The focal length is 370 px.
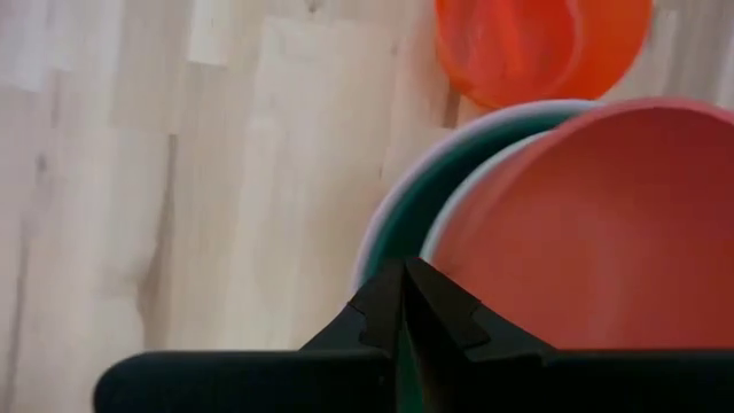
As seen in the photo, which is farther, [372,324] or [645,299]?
[645,299]

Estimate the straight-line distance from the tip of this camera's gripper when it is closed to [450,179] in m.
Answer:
0.058

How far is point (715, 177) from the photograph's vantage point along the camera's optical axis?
143 millimetres

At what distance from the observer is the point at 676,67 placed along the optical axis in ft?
0.804

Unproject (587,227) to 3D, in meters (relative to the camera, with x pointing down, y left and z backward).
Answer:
(0.007, -0.092, -0.157)

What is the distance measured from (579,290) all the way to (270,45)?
0.221 meters

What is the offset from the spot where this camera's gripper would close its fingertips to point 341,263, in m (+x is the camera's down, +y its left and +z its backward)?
(0.015, 0.029, -0.132)

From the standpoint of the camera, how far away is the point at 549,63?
0.241 metres

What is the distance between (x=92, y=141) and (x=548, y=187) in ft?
0.864

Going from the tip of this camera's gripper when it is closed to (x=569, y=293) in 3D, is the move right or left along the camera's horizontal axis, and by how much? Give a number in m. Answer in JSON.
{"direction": "right", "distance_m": 0.076}

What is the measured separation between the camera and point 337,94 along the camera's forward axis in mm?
237

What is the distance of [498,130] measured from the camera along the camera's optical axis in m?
0.151

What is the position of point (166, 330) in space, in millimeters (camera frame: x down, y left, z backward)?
(78, 132, -239)

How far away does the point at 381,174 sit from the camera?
240mm

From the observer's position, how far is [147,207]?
0.235 m

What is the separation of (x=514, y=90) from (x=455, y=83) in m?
0.039

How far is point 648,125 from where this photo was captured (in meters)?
0.138

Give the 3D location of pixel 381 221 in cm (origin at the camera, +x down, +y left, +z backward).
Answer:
(0.5, -0.4, -15.0)

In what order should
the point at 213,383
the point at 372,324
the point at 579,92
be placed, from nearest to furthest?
1. the point at 213,383
2. the point at 372,324
3. the point at 579,92

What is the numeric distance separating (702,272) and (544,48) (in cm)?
16.0

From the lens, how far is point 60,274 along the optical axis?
23.5 cm

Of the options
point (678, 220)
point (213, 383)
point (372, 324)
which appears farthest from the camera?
point (678, 220)

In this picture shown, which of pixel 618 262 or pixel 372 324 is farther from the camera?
pixel 618 262

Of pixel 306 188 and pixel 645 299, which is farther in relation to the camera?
pixel 306 188

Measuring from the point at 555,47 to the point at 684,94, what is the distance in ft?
0.308

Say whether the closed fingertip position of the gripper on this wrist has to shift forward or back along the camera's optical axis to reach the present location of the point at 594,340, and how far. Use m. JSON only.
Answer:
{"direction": "forward", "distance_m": 0.052}

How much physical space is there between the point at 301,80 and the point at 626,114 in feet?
0.581
